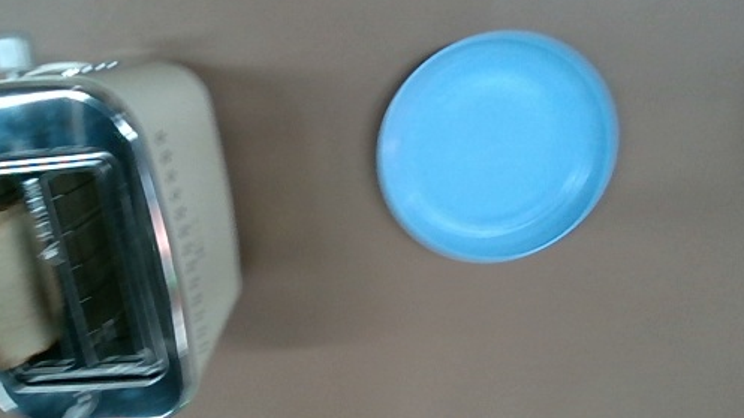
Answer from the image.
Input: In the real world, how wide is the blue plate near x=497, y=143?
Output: roughly 205 millimeters
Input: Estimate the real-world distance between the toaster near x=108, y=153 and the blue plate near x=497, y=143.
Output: Estimated: 324 millimeters.
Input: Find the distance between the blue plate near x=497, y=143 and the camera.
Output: It's about 508 millimeters away.
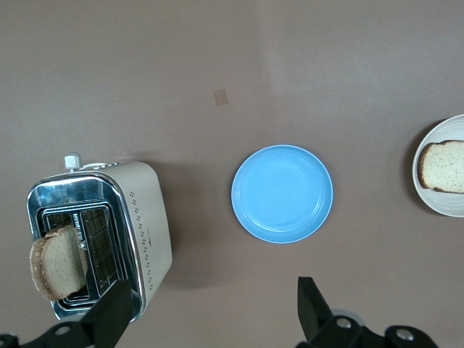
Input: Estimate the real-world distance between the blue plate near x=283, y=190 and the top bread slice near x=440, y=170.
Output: Estimated: 307 millimeters.
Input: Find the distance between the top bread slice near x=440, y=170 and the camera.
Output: It's about 543 millimeters away.
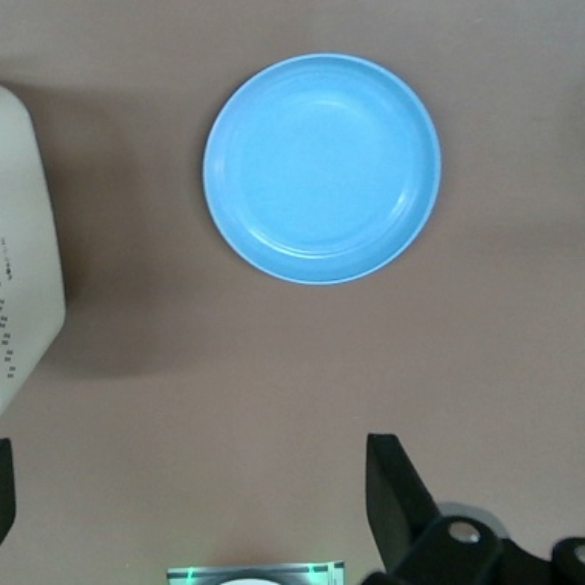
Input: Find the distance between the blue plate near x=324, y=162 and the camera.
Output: It's about 518 millimeters away.
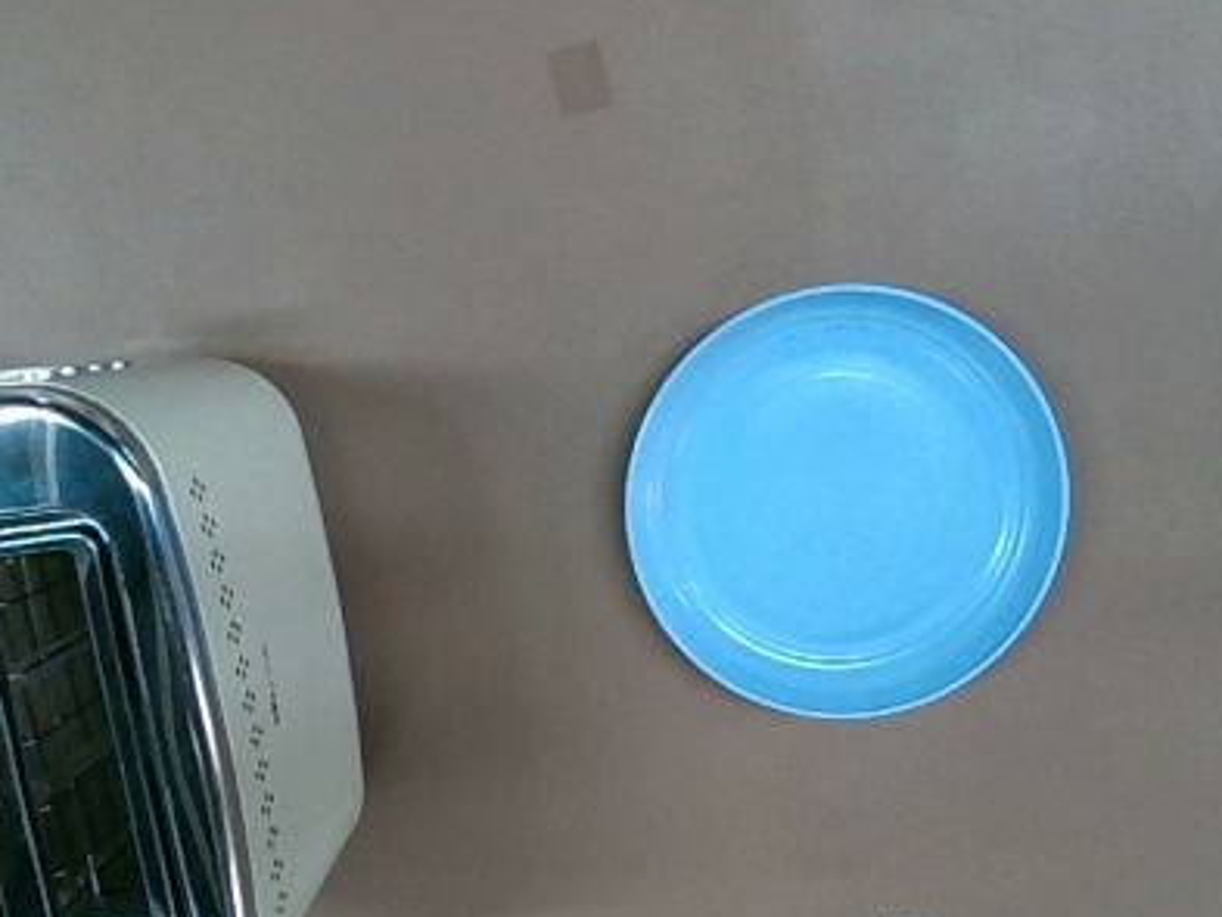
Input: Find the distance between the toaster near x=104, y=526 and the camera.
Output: It's about 391 millimeters away.
